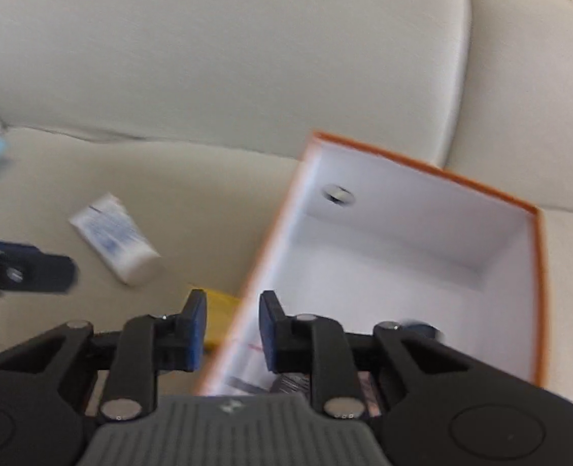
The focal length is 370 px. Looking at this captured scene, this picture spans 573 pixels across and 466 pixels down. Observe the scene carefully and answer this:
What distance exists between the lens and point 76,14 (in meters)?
0.426

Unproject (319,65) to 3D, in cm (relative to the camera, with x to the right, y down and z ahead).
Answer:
(4.6, -20.7, 44.4)

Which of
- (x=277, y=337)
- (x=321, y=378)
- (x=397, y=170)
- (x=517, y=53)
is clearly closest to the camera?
(x=321, y=378)

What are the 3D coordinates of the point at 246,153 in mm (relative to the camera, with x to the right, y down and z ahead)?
(-49, -98, 465)

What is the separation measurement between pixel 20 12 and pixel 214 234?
0.499 m

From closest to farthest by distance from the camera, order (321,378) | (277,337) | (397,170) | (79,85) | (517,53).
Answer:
(321,378)
(277,337)
(397,170)
(517,53)
(79,85)

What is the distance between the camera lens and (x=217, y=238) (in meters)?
0.384

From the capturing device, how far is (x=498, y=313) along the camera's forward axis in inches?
11.82

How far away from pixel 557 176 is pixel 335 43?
387mm

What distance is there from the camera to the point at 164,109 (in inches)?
19.35

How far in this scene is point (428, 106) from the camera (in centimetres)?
45.4

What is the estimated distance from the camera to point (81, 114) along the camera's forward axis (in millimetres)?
504

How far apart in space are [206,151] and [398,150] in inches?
9.97

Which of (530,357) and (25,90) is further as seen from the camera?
(25,90)

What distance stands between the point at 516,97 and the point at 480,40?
91 mm

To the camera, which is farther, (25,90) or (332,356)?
(25,90)

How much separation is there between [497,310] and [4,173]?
60.9cm

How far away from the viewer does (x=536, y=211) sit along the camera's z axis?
11.16 inches

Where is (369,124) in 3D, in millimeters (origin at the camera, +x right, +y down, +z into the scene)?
(111, -139, 476)

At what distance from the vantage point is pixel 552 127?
1.422 feet

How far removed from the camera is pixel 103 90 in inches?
19.03

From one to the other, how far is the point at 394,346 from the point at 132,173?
0.417m
